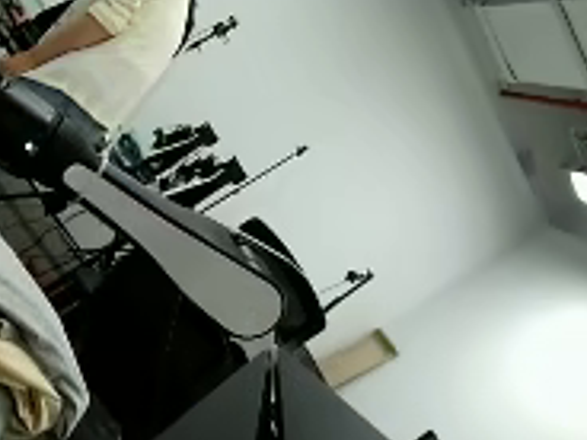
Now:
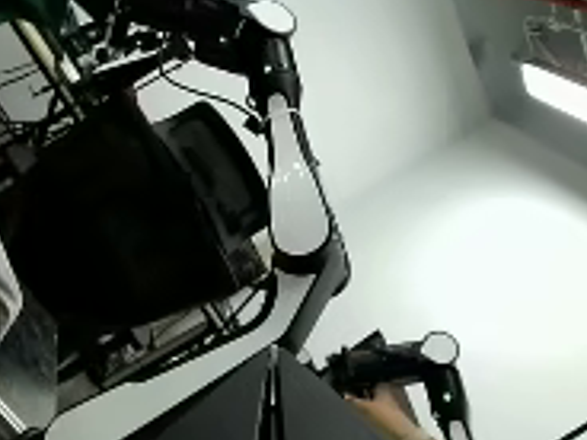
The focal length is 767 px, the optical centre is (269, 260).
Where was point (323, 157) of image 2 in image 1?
[380, 271]
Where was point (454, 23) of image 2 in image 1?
[501, 137]
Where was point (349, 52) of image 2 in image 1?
[399, 170]
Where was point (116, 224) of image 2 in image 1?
[176, 335]
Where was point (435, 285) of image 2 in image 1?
[500, 394]
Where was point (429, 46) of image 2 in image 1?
[477, 160]
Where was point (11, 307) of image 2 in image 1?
[78, 403]
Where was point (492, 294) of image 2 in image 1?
[560, 402]
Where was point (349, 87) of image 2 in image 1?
[401, 203]
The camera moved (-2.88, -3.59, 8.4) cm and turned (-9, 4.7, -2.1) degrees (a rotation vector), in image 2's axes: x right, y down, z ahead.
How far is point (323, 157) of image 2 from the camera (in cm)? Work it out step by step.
Match in image 1: (380, 271)
Lens distortion: small
Corrected for the turn = (380, 271) rotated by (9, -4.7, 2.1) degrees = (319, 153)
Parallax in x = 319 − 323 = -4 px, too small to triangulate
Estimated depth ≈ 518.6 cm
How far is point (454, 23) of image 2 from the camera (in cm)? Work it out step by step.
Match in image 1: (501, 137)
Lens distortion: small
Corrected for the turn = (501, 137) rotated by (9, -4.7, 2.1) degrees = (448, 21)
Parallax in x = 448 − 454 = -6 px, too small to triangulate
Estimated depth ≈ 504.7 cm
